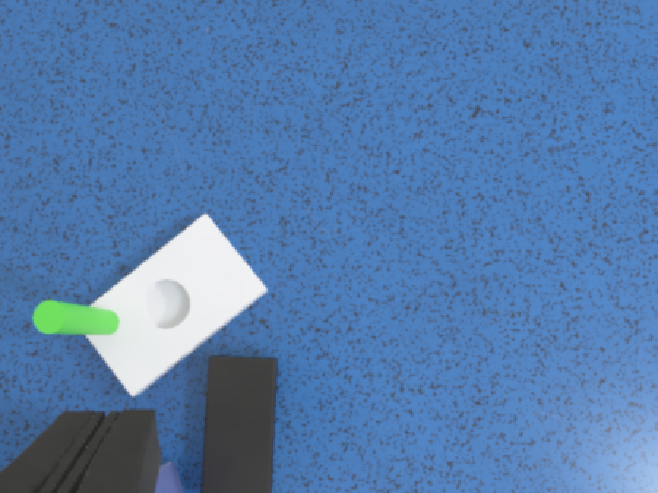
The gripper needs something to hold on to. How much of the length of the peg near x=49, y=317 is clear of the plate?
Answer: 0.069 m
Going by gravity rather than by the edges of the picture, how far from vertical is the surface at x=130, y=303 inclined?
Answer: 90°
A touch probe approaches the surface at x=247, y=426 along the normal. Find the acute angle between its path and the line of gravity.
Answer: 0°
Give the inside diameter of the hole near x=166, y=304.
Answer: 0.028 m
